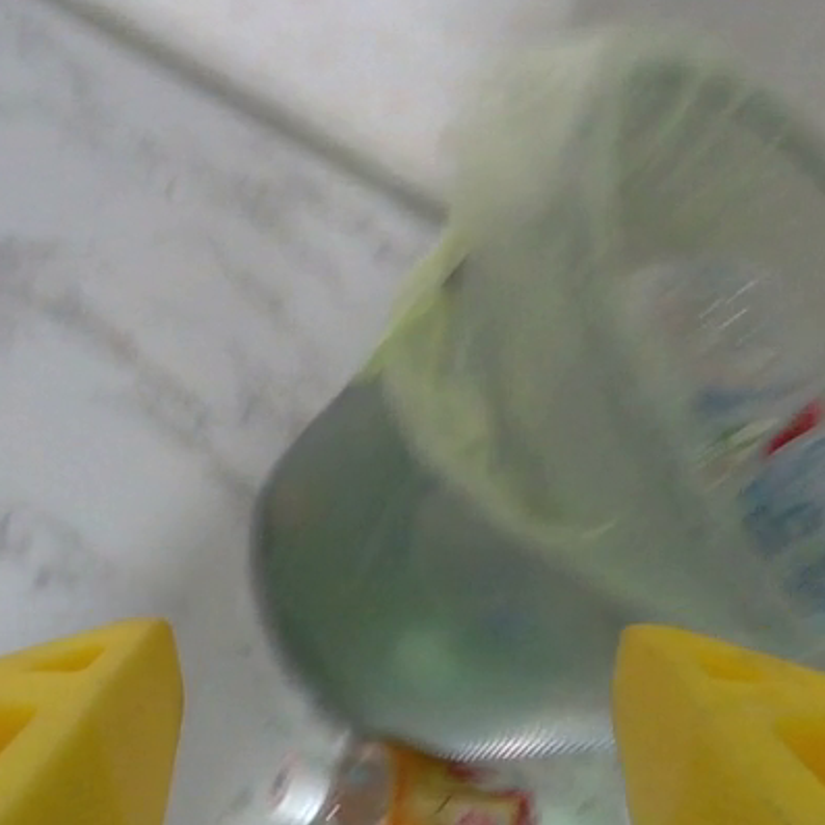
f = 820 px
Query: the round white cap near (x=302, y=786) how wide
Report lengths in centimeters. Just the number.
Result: 2.5
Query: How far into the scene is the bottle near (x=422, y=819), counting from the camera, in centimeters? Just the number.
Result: 36.9
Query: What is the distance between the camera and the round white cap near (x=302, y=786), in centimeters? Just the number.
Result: 36.1
